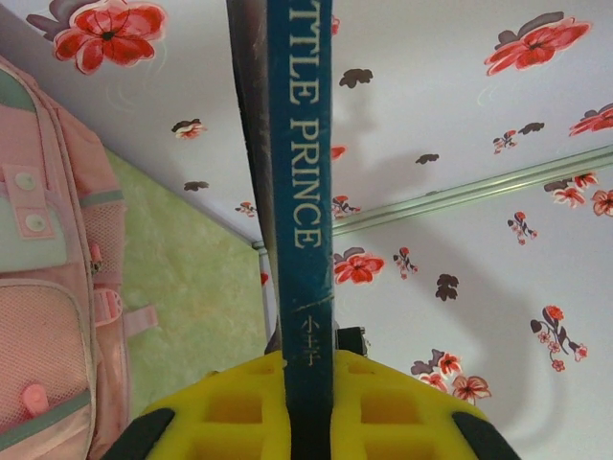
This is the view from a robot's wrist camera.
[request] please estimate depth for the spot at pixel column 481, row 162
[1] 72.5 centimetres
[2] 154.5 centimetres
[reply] [1] 72.5 centimetres
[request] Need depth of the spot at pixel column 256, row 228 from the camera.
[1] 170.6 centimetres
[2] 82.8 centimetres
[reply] [2] 82.8 centimetres
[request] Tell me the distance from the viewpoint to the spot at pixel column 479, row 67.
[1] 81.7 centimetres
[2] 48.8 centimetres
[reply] [2] 48.8 centimetres
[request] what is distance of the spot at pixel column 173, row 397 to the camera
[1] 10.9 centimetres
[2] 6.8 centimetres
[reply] [2] 6.8 centimetres
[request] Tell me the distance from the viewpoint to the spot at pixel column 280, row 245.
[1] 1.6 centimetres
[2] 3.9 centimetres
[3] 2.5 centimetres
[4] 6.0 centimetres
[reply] [4] 6.0 centimetres
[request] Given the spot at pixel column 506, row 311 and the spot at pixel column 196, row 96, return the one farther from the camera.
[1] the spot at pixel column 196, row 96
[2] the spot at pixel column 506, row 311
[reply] [2] the spot at pixel column 506, row 311
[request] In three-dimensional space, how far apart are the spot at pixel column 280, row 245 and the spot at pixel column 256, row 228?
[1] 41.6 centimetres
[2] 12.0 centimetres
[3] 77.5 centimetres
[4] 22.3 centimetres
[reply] [3] 77.5 centimetres
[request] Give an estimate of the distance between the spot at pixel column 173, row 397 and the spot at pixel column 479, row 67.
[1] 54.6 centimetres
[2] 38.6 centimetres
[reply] [1] 54.6 centimetres
